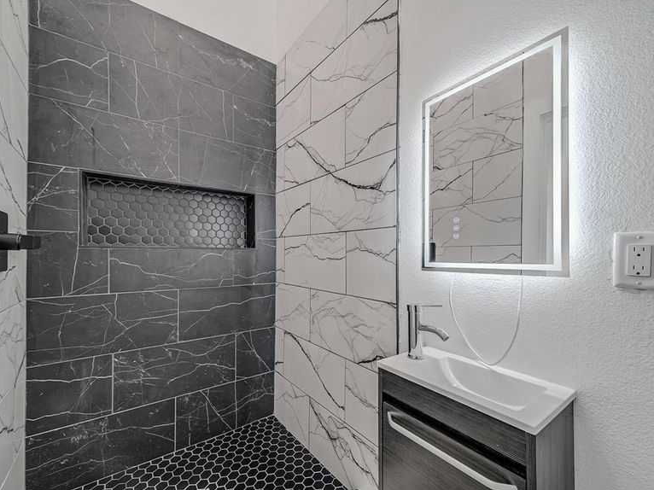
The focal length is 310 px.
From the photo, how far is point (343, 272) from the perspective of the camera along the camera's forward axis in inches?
61.5

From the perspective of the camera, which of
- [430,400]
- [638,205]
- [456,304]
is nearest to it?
[638,205]

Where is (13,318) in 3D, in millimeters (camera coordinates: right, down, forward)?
(-1230, 290, 1193)

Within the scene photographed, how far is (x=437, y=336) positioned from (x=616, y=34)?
0.99 meters

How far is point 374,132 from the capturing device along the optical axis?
1.40m

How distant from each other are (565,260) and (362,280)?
796 millimetres

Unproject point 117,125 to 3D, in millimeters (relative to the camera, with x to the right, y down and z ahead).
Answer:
(-1113, -635, 1631)

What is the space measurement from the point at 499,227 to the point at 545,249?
151 millimetres

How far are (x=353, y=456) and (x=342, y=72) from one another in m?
1.92

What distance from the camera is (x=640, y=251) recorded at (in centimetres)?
69

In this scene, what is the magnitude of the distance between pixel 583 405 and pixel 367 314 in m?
0.80

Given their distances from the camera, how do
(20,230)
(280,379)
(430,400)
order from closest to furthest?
(430,400)
(20,230)
(280,379)

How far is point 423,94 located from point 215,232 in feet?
4.81

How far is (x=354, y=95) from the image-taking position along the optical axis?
1.52 m

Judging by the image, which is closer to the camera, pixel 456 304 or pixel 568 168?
pixel 568 168

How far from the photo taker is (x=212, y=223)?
79.0 inches

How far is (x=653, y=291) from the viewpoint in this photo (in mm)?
686

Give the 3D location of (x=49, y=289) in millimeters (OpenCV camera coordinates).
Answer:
(-1317, 213, 1445)

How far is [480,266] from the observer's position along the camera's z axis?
103 centimetres

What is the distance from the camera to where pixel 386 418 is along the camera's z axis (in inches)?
42.1

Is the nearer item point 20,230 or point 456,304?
point 456,304

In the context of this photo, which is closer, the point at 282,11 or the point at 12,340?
the point at 12,340

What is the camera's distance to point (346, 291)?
5.06 ft
